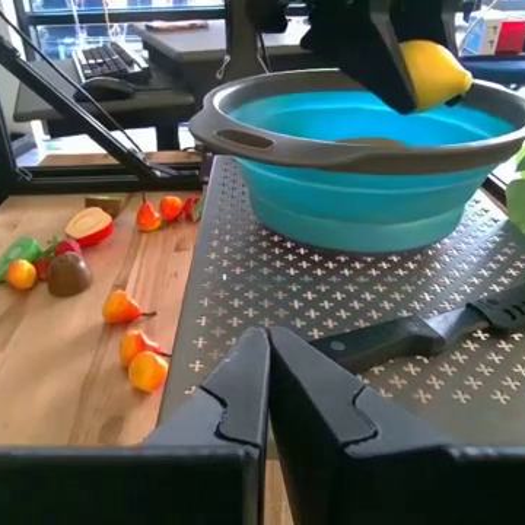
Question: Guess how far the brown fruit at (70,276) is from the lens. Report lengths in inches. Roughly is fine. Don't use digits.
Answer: twenty inches

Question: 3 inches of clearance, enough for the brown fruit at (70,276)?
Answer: yes

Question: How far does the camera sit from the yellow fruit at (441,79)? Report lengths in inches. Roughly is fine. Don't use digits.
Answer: eleven inches

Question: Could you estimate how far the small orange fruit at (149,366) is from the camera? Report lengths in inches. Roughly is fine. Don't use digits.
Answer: fifteen inches

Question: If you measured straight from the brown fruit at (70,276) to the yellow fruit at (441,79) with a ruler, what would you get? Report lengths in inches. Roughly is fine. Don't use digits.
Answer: fifteen inches

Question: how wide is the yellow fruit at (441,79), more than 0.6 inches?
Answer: yes

